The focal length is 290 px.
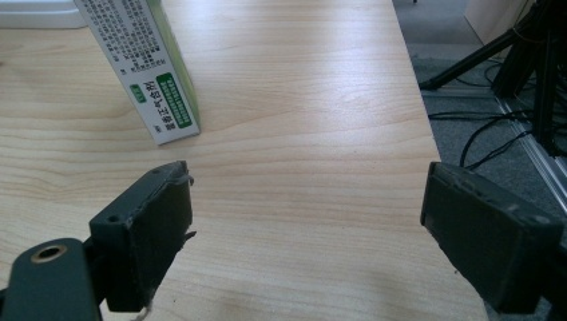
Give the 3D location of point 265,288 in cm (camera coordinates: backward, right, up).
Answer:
(-11.5, -0.7, -5.1)

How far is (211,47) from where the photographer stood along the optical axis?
26.8 centimetres

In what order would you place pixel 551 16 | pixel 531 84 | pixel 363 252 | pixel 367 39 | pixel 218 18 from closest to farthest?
pixel 363 252, pixel 367 39, pixel 218 18, pixel 551 16, pixel 531 84

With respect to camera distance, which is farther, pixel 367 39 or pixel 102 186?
pixel 367 39

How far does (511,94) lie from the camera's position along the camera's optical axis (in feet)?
3.893

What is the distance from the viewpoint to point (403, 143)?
0.544ft

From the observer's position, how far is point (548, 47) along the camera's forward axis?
0.984 m

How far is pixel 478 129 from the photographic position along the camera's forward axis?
1.071 meters

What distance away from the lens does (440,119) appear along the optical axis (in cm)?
112.4

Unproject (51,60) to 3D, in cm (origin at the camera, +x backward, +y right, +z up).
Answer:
(-27.1, -21.8, 9.3)

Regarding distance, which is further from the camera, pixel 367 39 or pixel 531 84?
pixel 531 84

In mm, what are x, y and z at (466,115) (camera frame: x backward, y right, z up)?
(-1128, 715, 174)

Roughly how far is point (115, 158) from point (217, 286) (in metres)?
0.106

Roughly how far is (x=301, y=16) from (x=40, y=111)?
9.72 inches

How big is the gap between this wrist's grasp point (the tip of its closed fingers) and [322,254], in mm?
36

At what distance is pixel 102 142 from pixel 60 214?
0.054 metres

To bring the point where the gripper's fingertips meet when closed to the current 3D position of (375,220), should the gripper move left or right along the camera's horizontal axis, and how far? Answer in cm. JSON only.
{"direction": "right", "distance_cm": 3.3}

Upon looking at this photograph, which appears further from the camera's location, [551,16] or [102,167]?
[551,16]

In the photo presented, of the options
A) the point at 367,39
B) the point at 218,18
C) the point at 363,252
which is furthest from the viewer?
the point at 218,18

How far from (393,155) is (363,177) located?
0.079ft

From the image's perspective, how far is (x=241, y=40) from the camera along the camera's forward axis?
273 millimetres

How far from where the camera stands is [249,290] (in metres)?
0.115

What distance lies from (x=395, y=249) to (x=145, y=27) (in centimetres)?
15.0

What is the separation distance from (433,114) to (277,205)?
1.192 metres

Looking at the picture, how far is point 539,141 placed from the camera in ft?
3.265

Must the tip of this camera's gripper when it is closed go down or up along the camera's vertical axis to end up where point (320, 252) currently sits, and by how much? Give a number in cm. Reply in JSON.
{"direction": "down", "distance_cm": 3.3}

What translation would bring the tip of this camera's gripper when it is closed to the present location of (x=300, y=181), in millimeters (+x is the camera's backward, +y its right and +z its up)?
(-40, 0, -4)
